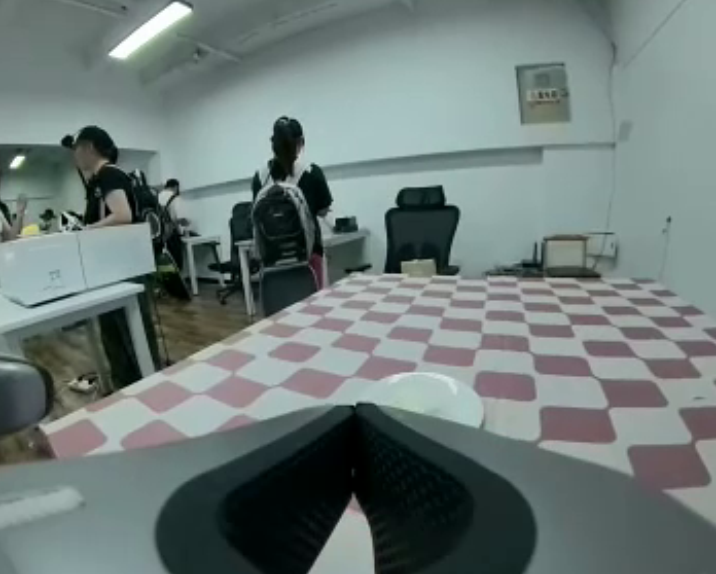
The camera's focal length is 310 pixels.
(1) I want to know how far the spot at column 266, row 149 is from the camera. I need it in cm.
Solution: 348.0
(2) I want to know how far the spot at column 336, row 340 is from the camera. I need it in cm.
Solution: 60.0
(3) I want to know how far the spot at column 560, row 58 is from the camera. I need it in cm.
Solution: 203.8
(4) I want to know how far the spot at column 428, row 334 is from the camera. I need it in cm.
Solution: 59.6
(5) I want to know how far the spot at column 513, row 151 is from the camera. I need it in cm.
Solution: 250.8
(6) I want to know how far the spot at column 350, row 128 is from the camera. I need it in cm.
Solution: 300.8
